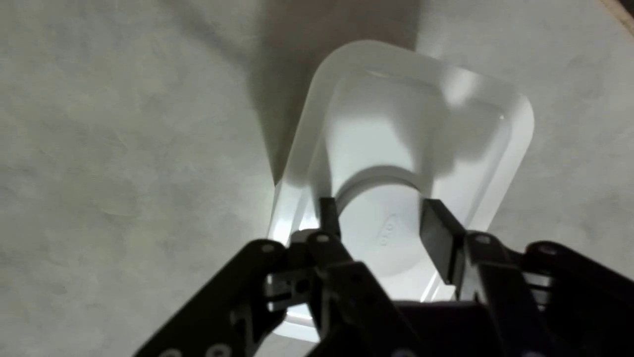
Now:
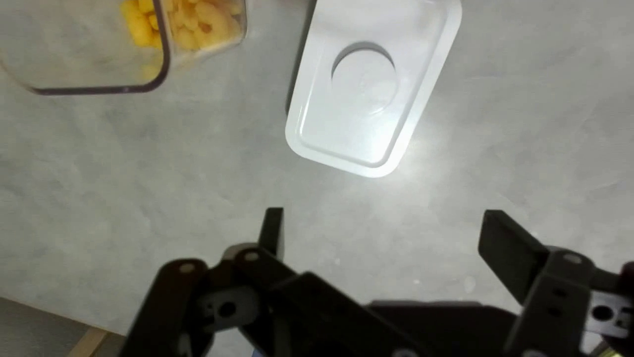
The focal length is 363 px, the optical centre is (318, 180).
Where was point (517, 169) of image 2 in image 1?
out of view
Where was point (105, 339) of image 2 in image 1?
out of view
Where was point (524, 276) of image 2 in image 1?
on the gripper
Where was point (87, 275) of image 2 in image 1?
out of view
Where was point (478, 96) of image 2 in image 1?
hidden
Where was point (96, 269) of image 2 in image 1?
out of view
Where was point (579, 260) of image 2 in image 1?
on the gripper
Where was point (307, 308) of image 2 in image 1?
on the gripper
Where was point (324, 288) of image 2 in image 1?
on the gripper
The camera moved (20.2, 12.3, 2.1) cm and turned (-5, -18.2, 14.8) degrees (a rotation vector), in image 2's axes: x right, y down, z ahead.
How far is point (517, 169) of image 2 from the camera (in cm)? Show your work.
In image 1: out of view, so can't triangulate
Depth by eye ≈ 34.8 cm
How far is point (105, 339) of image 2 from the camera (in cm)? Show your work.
In image 1: out of view, so can't triangulate
Depth by eye ≈ 54.7 cm
